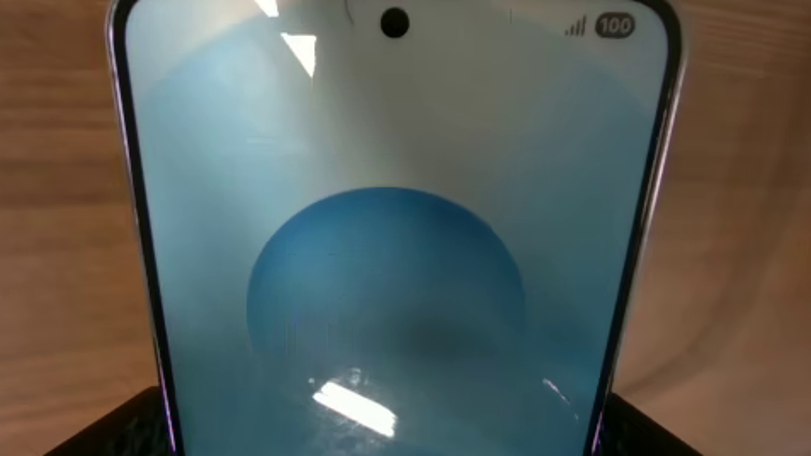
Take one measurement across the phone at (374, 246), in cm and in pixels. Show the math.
Actual size ≈ 7.1 cm
Edge pixels: (142, 245), (640, 248)
Size in the image = √((640 − 142)² + (248 − 245)²) = 498 px
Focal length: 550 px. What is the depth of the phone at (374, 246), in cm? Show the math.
Depth = focal length × actual size ÷ size in the image = 550 × 7.1 ÷ 498 = 7.8 cm
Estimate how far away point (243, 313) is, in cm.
8.2
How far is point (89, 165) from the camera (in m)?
0.131
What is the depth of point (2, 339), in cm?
14.5
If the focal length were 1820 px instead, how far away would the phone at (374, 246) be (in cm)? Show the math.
Depth = focal length × actual size ÷ size in the image = 1820 × 7.1 ÷ 498 = 25.9 cm
